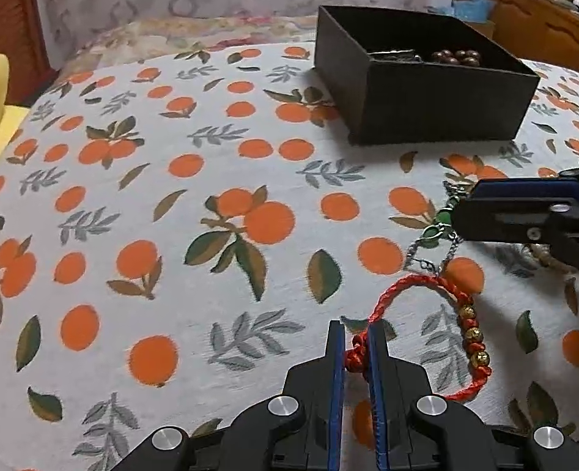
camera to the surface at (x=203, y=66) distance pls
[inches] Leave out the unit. 12.1
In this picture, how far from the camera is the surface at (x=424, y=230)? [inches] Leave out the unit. 7.0
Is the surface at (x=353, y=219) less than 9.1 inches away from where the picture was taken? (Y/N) Y
